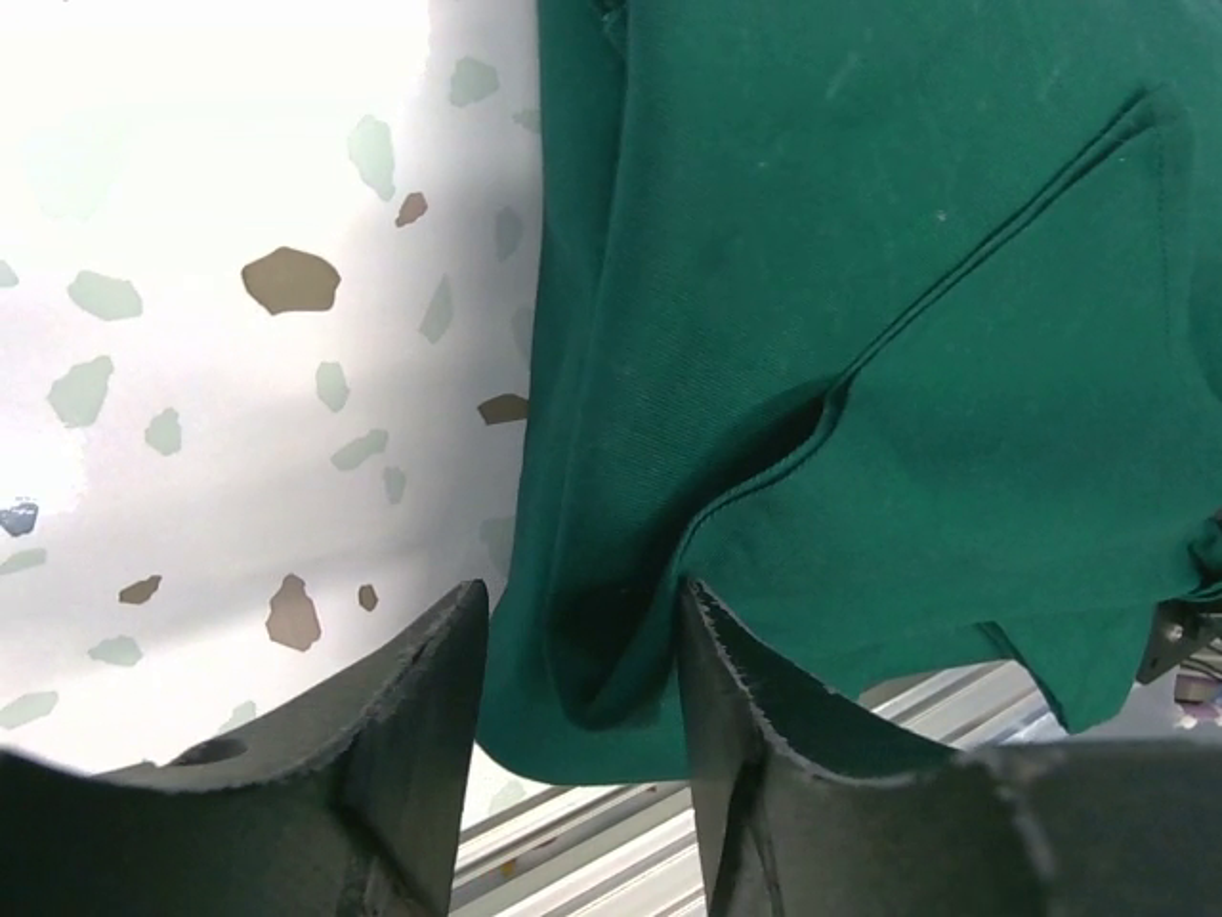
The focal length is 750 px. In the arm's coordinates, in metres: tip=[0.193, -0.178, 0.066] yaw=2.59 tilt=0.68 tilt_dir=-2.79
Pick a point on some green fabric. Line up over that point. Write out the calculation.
Green fabric: pixel (881, 314)
Going straight down, the gripper lands at: (551, 556)
Error right in the image ≈ 0.089 m
Error up in the image ≈ 0.046 m
Image right, in the arm's axes = (cos(yaw), sin(yaw)) = (cos(2.59), sin(2.59)) = (-0.852, 0.524)
Image up, in the arm's axes = (-sin(yaw), cos(yaw)) = (-0.524, -0.852)
Move = error right × image right + error up × image up = 0.089 × (-0.852, 0.524) + 0.046 × (-0.524, -0.852) = (-0.100, 0.007) m
New position = tip + move = (0.193, -0.178) + (-0.100, 0.007) = (0.093, -0.171) m
Distance to move = √((-0.100)² + 0.007²) = 0.100 m
Already lined up (within 0.02 m)? 0.100 ≥ 0.02, so no
